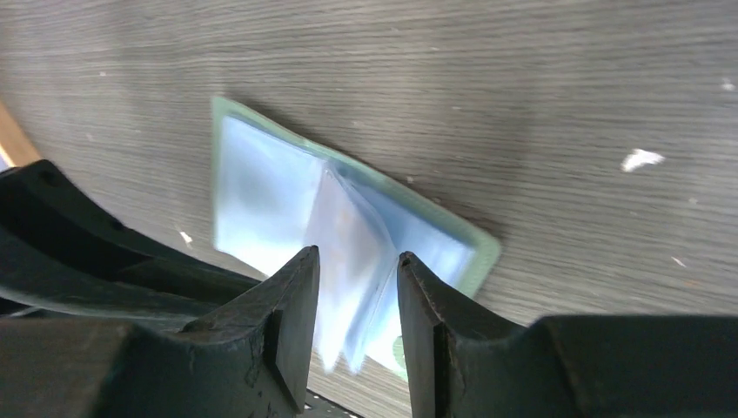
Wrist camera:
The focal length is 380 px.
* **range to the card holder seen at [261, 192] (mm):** 217
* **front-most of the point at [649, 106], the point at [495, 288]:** point at [649, 106]
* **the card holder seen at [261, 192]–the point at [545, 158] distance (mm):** 149
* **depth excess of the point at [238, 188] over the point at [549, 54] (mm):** 105
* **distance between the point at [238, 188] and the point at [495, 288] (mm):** 155
